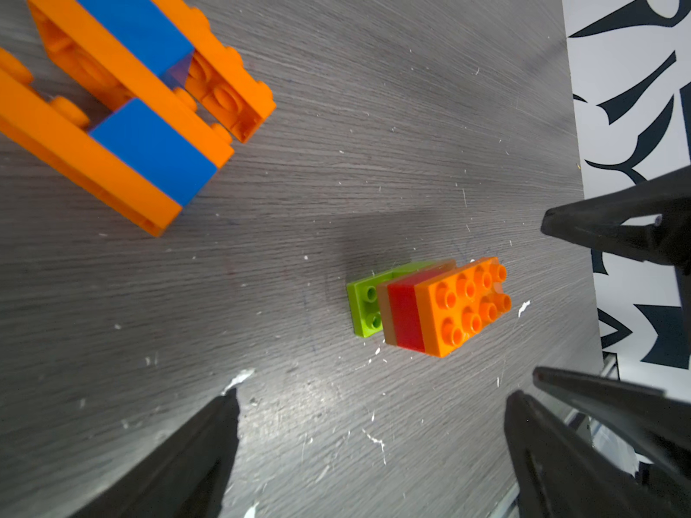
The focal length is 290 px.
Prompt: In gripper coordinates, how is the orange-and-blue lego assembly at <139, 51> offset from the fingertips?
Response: Left by 7.7 centimetres, up by 10.0 centimetres and forward by 5.5 centimetres.

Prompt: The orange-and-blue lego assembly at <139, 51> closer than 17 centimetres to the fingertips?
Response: Yes.

